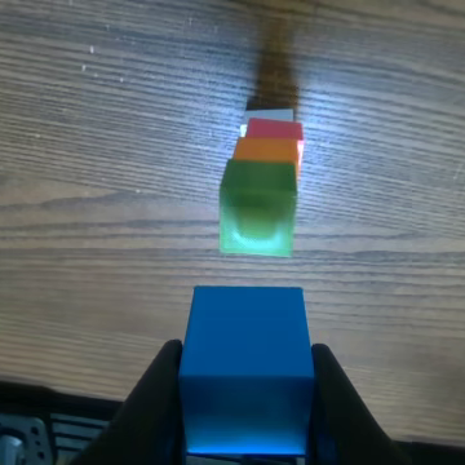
Q1. What's the camera depth reading for the green cube @ (256, 195)?
A) 50 mm
B) 142 mm
C) 85 mm
A1. B) 142 mm

Q2. What does the green cube @ (256, 195) measure across?
A) 26 mm
B) 51 mm
A2. A) 26 mm

